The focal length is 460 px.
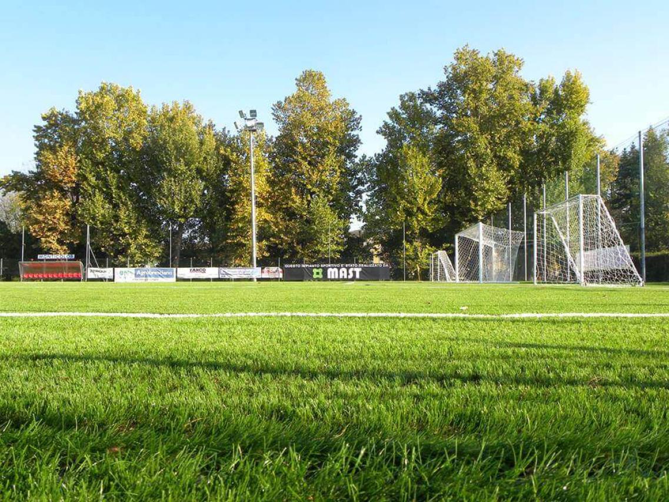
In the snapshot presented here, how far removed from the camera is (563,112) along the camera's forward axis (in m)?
34.6

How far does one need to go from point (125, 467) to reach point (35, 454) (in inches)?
12.3

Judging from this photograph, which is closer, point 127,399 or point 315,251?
point 127,399

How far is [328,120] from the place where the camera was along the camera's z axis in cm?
3678

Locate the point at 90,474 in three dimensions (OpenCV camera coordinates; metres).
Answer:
(-0.63, 0.58, 1.20)

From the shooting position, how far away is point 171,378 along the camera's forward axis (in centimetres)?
225

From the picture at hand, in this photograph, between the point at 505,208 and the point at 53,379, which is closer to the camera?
the point at 53,379

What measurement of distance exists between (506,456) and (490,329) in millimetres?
2969

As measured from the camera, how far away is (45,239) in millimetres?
36031

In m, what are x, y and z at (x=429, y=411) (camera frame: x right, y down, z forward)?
(0.34, 0.58, 1.68)

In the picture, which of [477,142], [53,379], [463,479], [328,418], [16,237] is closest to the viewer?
[463,479]

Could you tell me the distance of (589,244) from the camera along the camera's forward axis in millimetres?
18391

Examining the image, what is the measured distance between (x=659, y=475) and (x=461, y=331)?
9.15 feet

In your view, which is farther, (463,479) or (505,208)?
(505,208)

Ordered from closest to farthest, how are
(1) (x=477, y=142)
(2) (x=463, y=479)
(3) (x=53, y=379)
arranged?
(2) (x=463, y=479), (3) (x=53, y=379), (1) (x=477, y=142)

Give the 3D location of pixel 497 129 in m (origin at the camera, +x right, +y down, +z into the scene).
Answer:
(12.00, -8.97, 34.19)

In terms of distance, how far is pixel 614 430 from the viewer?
1488mm

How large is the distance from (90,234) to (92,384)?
125 feet

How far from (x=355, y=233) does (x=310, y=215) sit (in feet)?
18.5

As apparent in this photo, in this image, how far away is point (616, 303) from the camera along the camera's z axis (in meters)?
7.47

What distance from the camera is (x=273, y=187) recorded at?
121 ft

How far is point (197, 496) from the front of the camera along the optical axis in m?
1.10

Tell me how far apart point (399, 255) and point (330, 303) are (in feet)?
92.1
